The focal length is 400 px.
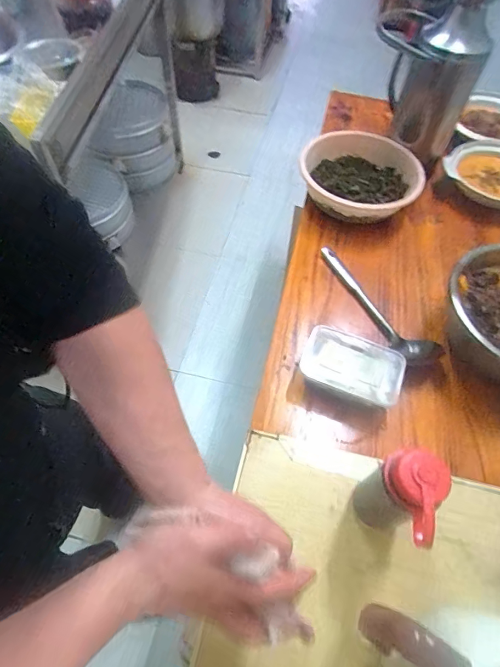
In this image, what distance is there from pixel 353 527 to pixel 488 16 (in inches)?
41.91

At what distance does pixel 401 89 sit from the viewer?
3.784ft

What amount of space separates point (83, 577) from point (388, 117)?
52.56 inches

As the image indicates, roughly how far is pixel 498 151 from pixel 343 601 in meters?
1.148

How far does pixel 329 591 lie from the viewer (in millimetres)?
497

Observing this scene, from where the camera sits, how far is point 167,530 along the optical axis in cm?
33.2

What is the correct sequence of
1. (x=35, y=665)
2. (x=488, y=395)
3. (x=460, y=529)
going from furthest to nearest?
1. (x=488, y=395)
2. (x=460, y=529)
3. (x=35, y=665)

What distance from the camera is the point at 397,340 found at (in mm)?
780

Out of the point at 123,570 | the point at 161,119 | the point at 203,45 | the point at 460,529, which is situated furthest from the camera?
the point at 203,45

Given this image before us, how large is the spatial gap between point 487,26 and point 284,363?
907 millimetres

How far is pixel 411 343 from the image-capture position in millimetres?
763

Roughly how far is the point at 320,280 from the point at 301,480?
1.511ft

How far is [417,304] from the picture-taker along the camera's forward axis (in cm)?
85.2

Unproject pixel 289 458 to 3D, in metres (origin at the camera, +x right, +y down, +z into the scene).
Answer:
(0.056, 0.179, 0.573)

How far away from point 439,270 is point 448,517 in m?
0.521

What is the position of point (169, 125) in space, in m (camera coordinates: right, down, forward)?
(-0.336, -0.871, 1.677)

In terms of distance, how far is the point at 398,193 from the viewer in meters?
0.984

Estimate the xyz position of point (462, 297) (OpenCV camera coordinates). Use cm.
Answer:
(39.4, -6.6, 74.2)

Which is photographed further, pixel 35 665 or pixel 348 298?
pixel 348 298

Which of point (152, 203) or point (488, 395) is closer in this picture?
point (488, 395)

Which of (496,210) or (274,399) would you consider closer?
(274,399)

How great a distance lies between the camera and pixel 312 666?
1.533ft

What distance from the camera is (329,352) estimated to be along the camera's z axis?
2.259 feet
